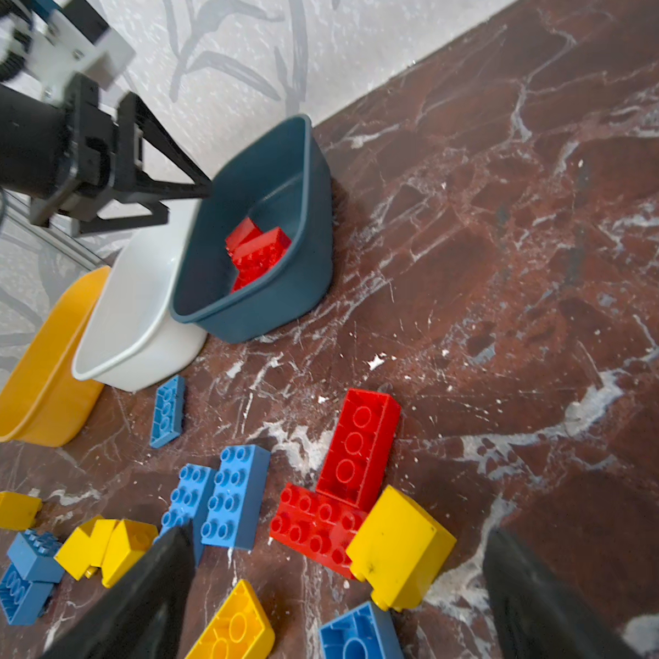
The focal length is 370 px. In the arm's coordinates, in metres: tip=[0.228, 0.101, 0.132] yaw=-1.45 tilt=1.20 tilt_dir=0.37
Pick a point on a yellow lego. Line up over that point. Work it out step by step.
Yellow lego: pixel (400, 547)
Where the gripper would land: (471, 588)
Gap right in the image ≈ -0.021 m
Gap up in the image ≈ 0.015 m
Image right, in the arm's axes = (cos(yaw), sin(yaw)) = (cos(-1.45), sin(-1.45)) = (0.121, -0.993)
Image up, in the arm's axes = (-sin(yaw), cos(yaw)) = (0.993, 0.121)
Move = gap right · image right + gap up · image up = -0.021 · (0.121, -0.993) + 0.015 · (0.993, 0.121) = (0.012, 0.023) m
Goal = tip + move = (0.228, 0.101) + (0.012, 0.023) = (0.240, 0.124) m
Length of the move = √(0.012² + 0.023²) = 0.026 m
Lined up already (within 0.02 m)? 0.026 ≥ 0.02, so no
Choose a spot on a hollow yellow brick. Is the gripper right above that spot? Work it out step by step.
Hollow yellow brick: pixel (74, 554)
Where the gripper would land: (471, 588)
Gap right in the image ≈ -0.329 m
Gap up in the image ≈ 0.040 m
Image right, in the arm's axes = (cos(yaw), sin(yaw)) = (cos(-1.45), sin(-1.45)) = (0.121, -0.993)
Image up, in the arm's axes = (-sin(yaw), cos(yaw)) = (0.993, 0.121)
Move = gap right · image right + gap up · image up = -0.329 · (0.121, -0.993) + 0.040 · (0.993, 0.121) = (0.000, 0.332) m
Goal = tip + move = (0.228, 0.101) + (0.000, 0.332) = (0.228, 0.433) m
Length of the move = √(0.000² + 0.332²) = 0.332 m
Lined up (within 0.02 m)? 0.332 ≥ 0.02, so no
